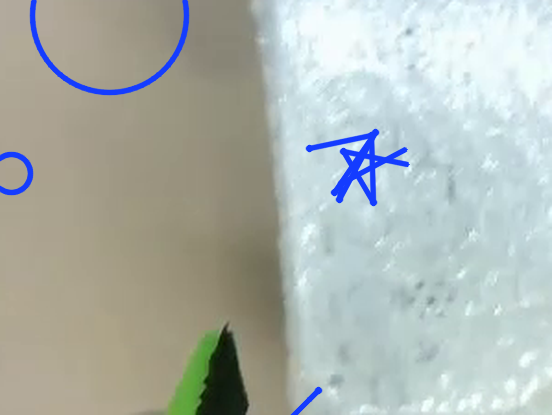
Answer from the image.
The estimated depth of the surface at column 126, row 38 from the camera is 0.219 m.
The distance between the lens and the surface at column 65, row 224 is 0.246 m.
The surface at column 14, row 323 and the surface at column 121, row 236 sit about 0.071 m from each other.
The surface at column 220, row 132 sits 0.221 m from the camera.
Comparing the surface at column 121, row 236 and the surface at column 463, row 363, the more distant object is the surface at column 121, row 236.
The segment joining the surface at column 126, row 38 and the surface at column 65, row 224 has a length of 0.074 m.
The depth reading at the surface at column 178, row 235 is 0.236 m.
